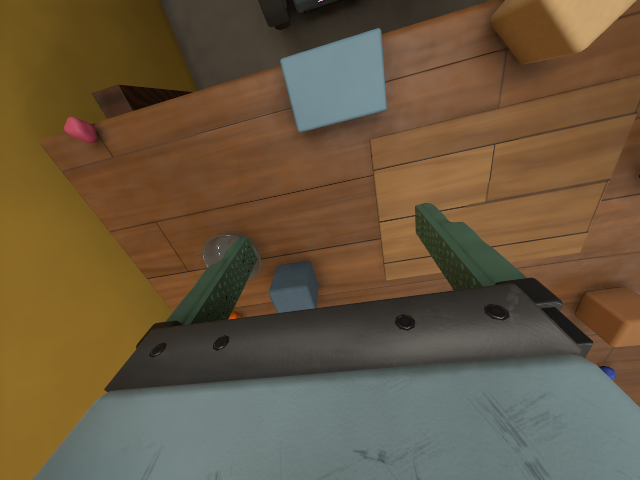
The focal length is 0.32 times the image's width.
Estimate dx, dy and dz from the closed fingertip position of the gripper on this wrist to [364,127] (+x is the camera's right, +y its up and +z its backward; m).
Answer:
(0.064, 0.174, -0.203)

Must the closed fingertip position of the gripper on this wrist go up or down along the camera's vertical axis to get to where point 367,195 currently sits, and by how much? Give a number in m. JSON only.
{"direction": "up", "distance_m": 0.078}

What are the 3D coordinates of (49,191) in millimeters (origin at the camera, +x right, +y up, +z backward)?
(-552, 99, -461)

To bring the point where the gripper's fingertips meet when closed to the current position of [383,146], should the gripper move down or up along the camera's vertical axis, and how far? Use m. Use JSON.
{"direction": "up", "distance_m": 0.147}

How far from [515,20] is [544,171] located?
233 millimetres

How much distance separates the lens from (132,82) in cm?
70.3

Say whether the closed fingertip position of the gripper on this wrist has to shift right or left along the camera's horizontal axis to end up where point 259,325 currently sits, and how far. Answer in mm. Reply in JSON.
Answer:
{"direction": "left", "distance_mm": 24}

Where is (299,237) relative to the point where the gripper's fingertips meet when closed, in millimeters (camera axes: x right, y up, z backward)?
(-48, 2, -311)

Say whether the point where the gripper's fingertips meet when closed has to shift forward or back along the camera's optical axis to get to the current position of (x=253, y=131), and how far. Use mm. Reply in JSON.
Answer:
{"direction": "forward", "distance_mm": 213}

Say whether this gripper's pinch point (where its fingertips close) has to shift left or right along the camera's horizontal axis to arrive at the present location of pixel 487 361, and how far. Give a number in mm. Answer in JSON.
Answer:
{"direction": "right", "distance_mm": 27}

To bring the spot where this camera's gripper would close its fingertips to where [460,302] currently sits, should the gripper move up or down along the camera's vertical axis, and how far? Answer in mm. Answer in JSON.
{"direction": "down", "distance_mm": 19}

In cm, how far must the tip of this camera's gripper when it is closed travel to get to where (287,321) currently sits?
9.3

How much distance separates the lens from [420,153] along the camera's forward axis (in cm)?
36.7

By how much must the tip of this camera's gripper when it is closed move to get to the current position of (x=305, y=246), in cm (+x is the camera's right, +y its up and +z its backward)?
(-3.7, -1.7, -32.2)

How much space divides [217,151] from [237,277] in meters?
0.329

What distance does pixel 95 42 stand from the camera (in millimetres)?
610

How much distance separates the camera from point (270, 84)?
333mm

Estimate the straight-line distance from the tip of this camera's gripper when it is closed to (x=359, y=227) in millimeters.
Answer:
303

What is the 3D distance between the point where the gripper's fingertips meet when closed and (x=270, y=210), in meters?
0.306

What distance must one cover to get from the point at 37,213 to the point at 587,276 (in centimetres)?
112.5
